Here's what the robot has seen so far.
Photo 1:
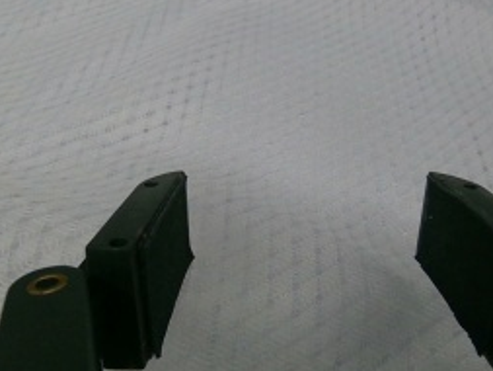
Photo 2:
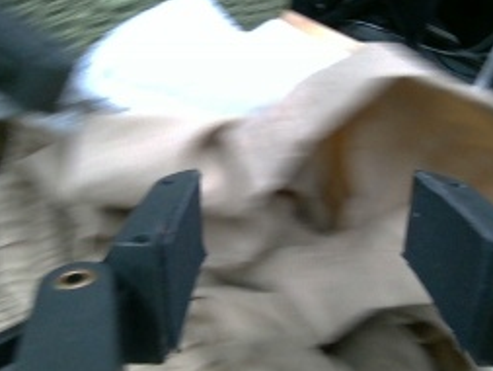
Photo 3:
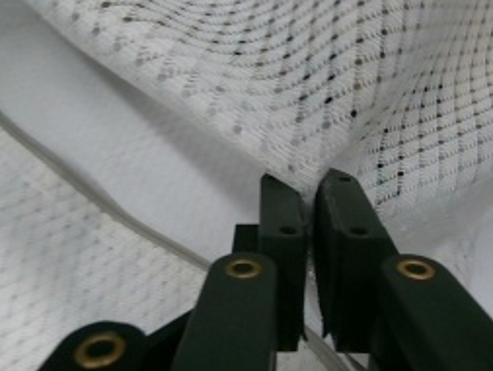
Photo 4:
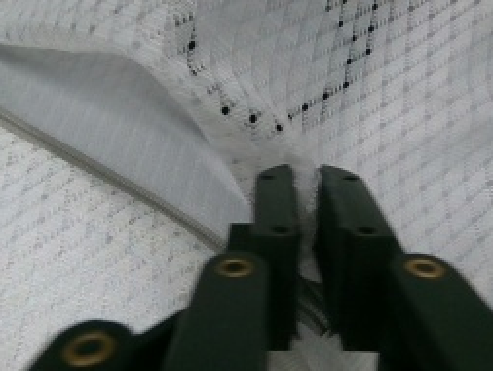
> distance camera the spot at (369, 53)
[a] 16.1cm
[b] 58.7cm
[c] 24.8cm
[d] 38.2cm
[a] 16.1cm
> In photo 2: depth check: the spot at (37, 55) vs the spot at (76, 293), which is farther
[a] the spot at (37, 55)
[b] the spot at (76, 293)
[a] the spot at (37, 55)
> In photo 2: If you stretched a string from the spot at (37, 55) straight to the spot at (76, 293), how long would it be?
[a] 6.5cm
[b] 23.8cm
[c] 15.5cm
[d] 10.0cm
[d] 10.0cm
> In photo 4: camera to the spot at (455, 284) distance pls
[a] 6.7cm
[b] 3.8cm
[a] 6.7cm
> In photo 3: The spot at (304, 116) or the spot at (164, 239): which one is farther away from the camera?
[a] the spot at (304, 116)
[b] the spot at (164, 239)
[b] the spot at (164, 239)
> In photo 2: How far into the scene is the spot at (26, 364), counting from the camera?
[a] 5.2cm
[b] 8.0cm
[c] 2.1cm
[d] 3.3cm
[a] 5.2cm
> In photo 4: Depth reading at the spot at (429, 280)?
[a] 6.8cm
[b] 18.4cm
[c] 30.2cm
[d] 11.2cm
[a] 6.8cm
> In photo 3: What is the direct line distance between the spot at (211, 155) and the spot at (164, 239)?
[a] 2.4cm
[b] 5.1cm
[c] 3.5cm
[b] 5.1cm
